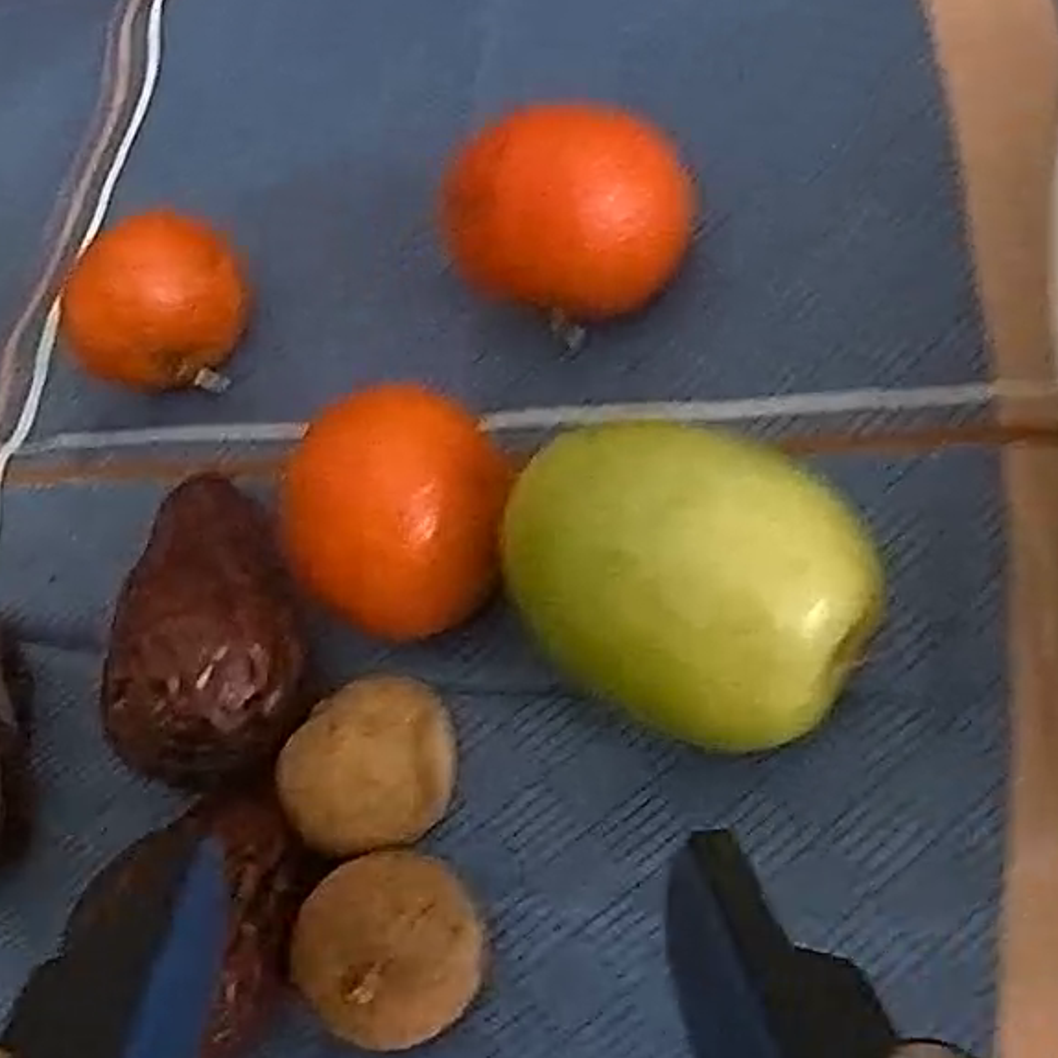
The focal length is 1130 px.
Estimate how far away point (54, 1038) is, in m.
0.078
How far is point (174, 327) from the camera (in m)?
0.200
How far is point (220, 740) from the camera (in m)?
0.159
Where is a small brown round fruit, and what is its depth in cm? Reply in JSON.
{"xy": [395, 944], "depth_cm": 13.8}
